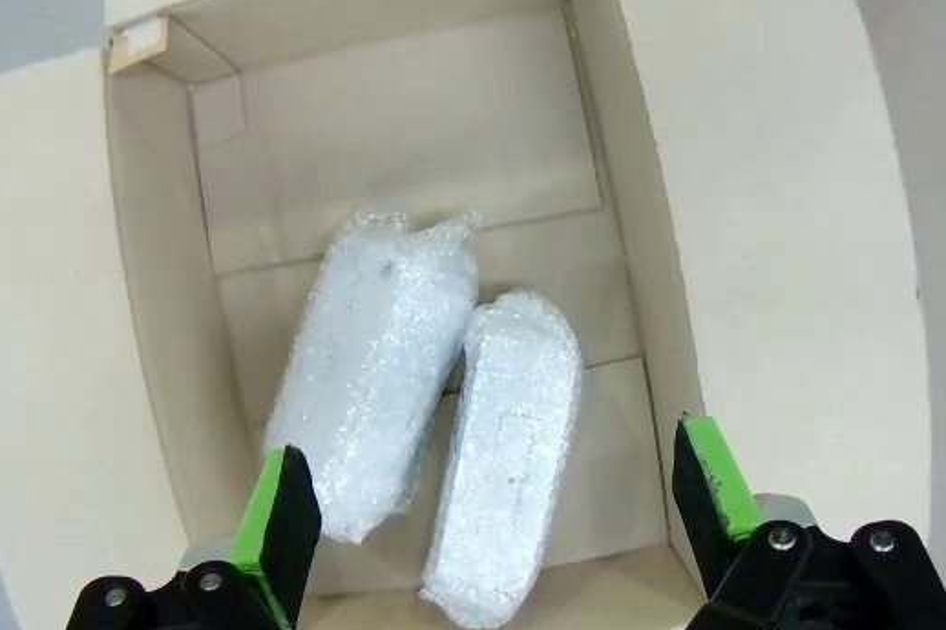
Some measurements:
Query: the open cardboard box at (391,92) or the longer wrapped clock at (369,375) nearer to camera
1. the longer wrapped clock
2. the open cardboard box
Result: 1
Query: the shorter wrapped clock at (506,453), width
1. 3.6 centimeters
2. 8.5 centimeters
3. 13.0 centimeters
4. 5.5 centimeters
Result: 4
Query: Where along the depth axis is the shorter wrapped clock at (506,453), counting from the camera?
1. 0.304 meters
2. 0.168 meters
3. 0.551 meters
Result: 1
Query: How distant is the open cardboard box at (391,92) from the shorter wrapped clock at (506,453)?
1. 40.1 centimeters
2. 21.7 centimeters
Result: 2
